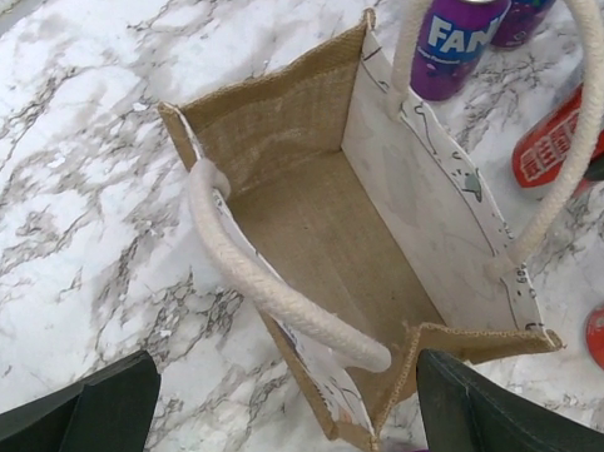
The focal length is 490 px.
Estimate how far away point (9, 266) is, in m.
0.40
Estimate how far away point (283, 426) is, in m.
0.39
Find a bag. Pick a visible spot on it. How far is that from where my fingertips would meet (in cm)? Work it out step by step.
Where the fingertips would meet: pixel (286, 360), depth ≈ 14.9 cm
Bag: pixel (360, 229), depth ≈ 41.7 cm
Forward = object depth - fingertip depth = 41.7 - 14.9 = 26.8 cm
Right of the fingertips ≈ 4.9 cm
Down from the fingertips ≈ -7.8 cm
Straight-line distance = sqrt(forward^2 + right^2 + down^2) = sqrt(26.8^2 + 4.9^2 + (-7.8)^2) = 28.3 cm
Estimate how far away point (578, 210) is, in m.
0.43
